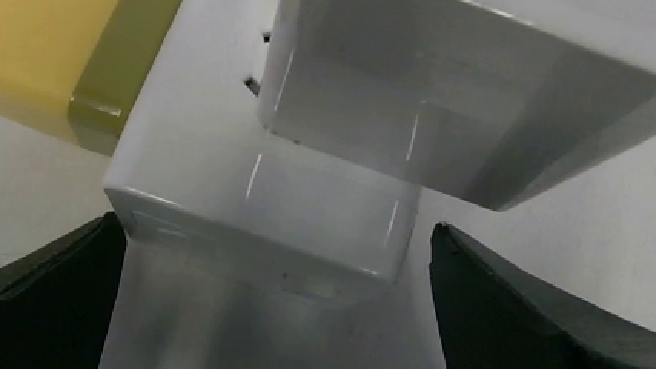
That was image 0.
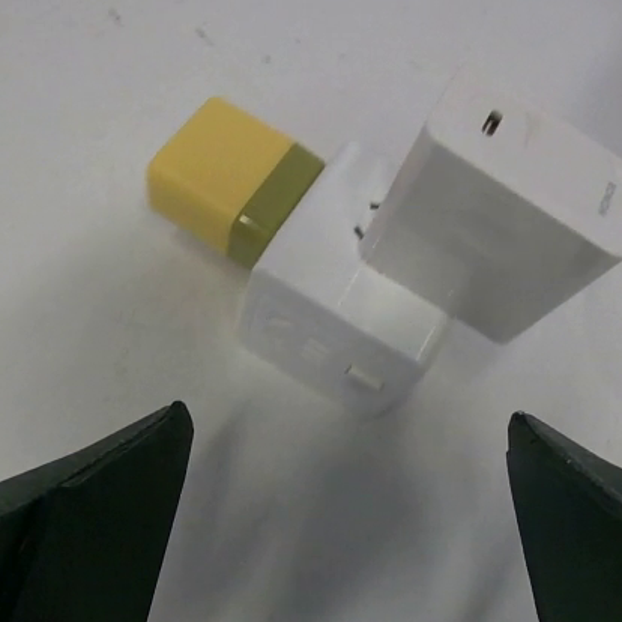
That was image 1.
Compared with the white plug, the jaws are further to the left in the image.
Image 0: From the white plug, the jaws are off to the left as seen in the photo.
